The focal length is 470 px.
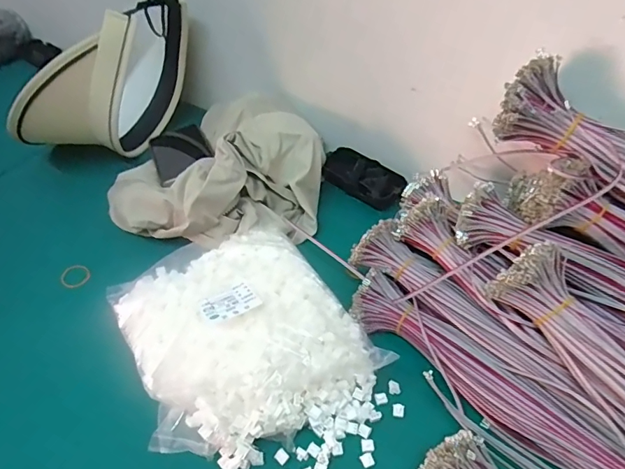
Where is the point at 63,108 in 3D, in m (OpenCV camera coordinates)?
(-0.330, -0.166, 0.608)

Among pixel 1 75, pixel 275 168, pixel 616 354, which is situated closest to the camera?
pixel 616 354

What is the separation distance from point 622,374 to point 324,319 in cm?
22.0

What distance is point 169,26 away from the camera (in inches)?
25.39

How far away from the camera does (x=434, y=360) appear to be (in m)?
0.400

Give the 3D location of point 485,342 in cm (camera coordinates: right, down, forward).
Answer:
(14.4, 9.1, 39.6)

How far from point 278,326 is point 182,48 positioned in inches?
17.81

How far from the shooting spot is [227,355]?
38.1 cm

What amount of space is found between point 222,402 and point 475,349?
21.4cm

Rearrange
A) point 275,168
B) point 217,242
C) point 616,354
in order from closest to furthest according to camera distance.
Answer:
point 616,354, point 217,242, point 275,168

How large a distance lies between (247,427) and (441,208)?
0.839 ft

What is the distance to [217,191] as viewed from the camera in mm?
490

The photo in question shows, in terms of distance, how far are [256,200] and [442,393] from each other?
274 millimetres

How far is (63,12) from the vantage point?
1019mm

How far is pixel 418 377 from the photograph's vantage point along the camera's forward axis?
0.410 m

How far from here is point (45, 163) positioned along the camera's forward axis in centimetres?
65.8

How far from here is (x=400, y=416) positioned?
390 mm

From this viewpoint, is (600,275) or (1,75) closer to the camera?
(600,275)

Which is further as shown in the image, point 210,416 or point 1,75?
point 1,75

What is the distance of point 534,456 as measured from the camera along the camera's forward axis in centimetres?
36.3

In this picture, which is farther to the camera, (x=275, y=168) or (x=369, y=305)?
(x=275, y=168)

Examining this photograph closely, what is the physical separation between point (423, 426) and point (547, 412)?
0.307ft

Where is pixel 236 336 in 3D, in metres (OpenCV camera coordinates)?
(-0.065, 0.087, 0.390)
